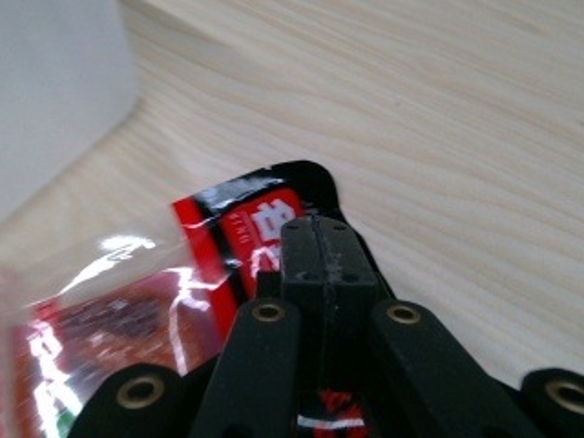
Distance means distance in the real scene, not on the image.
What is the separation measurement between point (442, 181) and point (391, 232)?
0.038 meters

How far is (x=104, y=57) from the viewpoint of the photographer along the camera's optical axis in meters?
0.155

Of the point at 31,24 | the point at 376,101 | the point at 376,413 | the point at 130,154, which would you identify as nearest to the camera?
the point at 376,413

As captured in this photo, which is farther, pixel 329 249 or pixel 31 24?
pixel 31 24

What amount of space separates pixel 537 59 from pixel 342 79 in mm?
113

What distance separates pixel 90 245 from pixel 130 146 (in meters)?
0.055

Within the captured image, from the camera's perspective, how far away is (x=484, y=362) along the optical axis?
0.495ft

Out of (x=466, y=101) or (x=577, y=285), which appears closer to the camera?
(x=577, y=285)

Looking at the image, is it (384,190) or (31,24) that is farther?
(384,190)

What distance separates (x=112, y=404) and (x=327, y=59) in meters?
0.211

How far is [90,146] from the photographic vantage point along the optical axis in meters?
0.176

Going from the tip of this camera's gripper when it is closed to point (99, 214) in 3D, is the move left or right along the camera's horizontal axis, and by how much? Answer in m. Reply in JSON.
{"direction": "left", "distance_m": 0.089}

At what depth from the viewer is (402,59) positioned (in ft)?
0.740

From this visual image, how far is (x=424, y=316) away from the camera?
0.232 feet

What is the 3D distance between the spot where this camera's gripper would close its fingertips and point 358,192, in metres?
0.078

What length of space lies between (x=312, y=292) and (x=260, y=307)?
0.011m

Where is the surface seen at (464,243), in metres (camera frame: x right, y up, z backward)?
(0.074, -0.011, -0.174)

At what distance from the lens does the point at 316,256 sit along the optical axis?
0.085 meters

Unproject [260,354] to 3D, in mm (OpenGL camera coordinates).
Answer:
(-5, -20, -59)

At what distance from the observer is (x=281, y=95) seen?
0.687 feet

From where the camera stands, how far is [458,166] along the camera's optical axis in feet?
0.632

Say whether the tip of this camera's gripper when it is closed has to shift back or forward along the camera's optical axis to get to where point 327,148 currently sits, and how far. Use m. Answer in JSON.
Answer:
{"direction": "forward", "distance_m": 0.082}

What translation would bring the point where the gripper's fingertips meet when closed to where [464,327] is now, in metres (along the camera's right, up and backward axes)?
(0.063, -0.036, -0.044)

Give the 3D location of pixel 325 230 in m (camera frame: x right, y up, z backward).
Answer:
(0.008, -0.003, -0.096)

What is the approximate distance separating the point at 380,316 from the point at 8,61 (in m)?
0.137

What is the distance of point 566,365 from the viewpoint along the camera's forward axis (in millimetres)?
151

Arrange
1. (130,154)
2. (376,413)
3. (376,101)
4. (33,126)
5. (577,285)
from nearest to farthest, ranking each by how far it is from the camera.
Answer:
1. (376,413)
2. (33,126)
3. (577,285)
4. (130,154)
5. (376,101)
